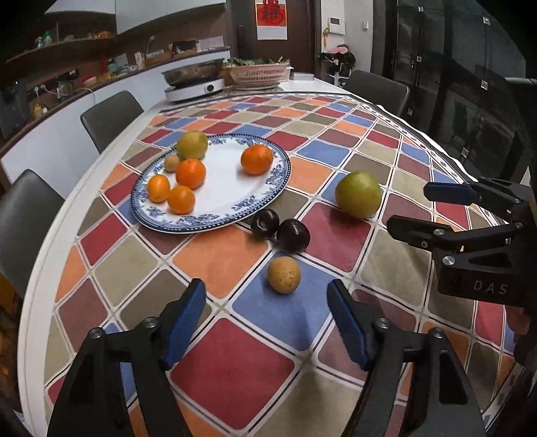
Printing this photo line by line beginning at the top, would the green fruit at (x=358, y=195) start printing later than the small tan round fruit at (x=284, y=270)?
Answer: No.
Suppose two grippers wait at opposite side edges of the image. Which one, right or left, has the shorter reach to the green fruit at (x=358, y=195)?
Answer: Right.
Which side of the frame should the arm head for if it wants to touch the green fruit at (x=358, y=195): right or left?
Answer: Right.
